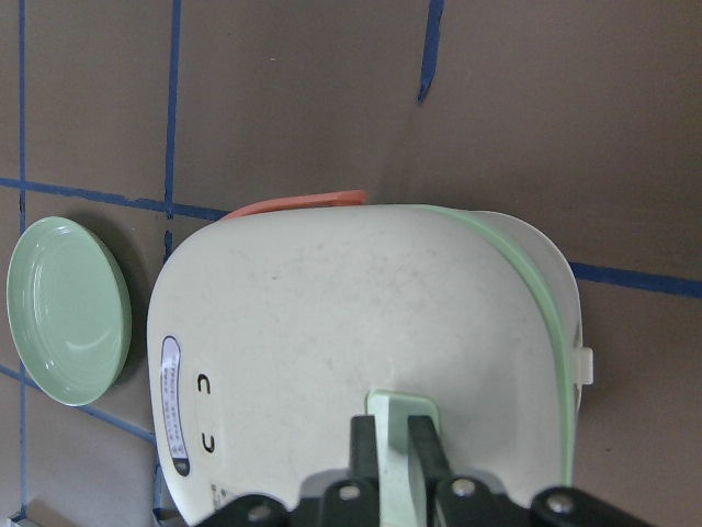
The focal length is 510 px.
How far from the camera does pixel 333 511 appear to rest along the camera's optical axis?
0.107 meters

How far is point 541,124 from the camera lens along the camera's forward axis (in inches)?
12.63

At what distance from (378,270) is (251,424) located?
0.272 feet

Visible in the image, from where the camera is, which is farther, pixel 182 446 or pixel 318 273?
pixel 182 446

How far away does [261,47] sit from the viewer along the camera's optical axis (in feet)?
1.360

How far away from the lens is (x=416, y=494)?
14.2 cm

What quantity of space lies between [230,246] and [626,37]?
0.257m

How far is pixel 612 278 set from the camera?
31.0cm

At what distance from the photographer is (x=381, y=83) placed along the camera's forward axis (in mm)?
369

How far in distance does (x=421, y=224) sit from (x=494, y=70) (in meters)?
0.202

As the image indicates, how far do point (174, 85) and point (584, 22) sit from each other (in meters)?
0.340

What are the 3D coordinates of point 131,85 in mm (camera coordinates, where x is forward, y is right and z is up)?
(490, -214, 172)

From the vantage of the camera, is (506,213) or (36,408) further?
(36,408)

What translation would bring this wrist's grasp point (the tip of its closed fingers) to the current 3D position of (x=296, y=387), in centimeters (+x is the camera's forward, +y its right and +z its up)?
(2.8, -3.3, 1.2)

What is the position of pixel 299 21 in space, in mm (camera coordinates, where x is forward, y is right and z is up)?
(395, -41, 188)

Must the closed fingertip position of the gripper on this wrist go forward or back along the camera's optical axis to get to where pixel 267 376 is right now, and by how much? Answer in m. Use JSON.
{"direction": "forward", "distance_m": 0.035}

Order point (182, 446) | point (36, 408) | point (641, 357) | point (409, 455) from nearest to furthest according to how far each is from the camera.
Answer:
point (409, 455) < point (182, 446) < point (641, 357) < point (36, 408)

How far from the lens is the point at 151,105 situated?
48.0 cm

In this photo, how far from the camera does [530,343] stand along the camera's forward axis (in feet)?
0.537

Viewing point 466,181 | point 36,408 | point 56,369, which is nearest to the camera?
point 466,181

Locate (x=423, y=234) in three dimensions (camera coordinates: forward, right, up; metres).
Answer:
(0.174, 0.024, 0.010)

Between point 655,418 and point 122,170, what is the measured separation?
1.623 ft

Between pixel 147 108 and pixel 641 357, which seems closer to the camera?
pixel 641 357

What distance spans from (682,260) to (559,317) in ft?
0.560

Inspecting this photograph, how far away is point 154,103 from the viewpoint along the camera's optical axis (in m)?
0.478

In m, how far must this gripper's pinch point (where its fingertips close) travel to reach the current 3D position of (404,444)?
0.004

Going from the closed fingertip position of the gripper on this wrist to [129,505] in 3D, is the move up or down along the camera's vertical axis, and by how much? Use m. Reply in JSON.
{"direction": "down", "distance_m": 0.205}
